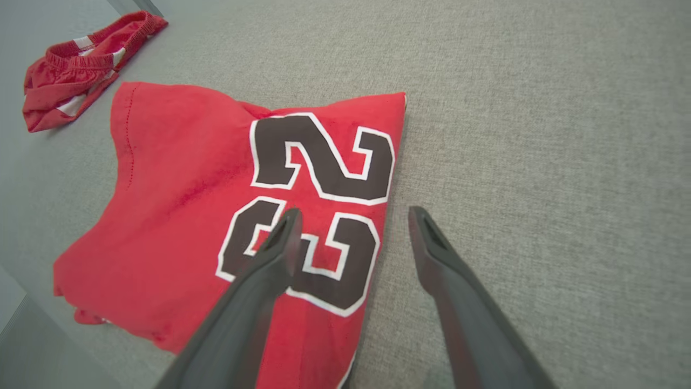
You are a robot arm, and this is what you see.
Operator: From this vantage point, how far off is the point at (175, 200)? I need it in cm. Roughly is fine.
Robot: 17
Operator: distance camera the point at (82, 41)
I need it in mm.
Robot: 389
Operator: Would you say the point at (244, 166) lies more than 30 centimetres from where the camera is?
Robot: no
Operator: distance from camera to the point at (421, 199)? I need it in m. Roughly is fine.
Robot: 0.14
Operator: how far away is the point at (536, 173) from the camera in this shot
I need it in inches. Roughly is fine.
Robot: 5
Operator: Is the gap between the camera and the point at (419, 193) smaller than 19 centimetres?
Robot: yes
